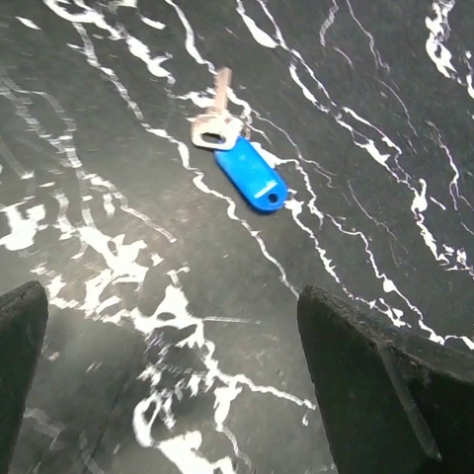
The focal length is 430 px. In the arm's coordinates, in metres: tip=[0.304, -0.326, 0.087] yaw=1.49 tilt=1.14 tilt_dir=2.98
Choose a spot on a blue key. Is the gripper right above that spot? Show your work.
Blue key: at (257, 180)
Where the gripper would land: (149, 309)
Gap right in the image ~ 0.056 m
Gap up in the image ~ 0.070 m
Image right, in the arm's axes = (cos(yaw), sin(yaw)) = (cos(1.49), sin(1.49)) = (0.081, 0.997)
Image up, in the arm's axes = (-sin(yaw), cos(yaw)) = (-0.997, 0.081)
Move = gap right * image right + gap up * image up = 0.056 * (0.081, 0.997) + 0.070 * (-0.997, 0.081) = (-0.065, 0.062) m
New position = tip + move = (0.304, -0.326) + (-0.065, 0.062) = (0.239, -0.264) m
Distance to move = sqrt((-0.065)**2 + 0.062**2) = 0.090 m
Lined up (within 0.02 m)? 0.090 >= 0.02, so no
